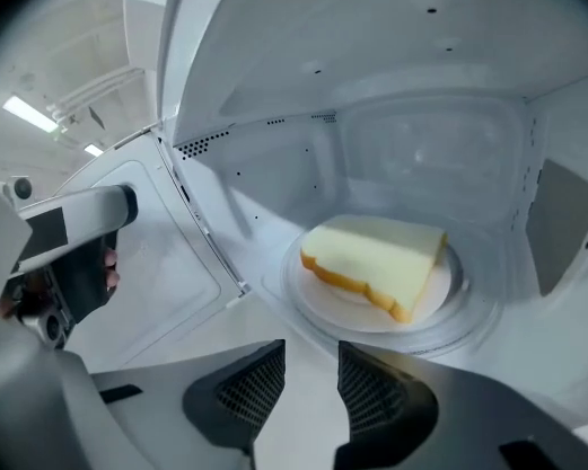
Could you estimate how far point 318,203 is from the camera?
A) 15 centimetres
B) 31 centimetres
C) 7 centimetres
B

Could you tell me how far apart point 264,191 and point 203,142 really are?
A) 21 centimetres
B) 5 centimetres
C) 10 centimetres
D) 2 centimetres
C

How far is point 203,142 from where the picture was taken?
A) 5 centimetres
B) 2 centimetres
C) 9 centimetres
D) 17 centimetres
D

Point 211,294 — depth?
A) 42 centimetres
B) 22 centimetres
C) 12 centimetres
B

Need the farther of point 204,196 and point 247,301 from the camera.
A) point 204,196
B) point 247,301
B

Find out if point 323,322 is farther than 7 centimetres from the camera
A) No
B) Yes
B

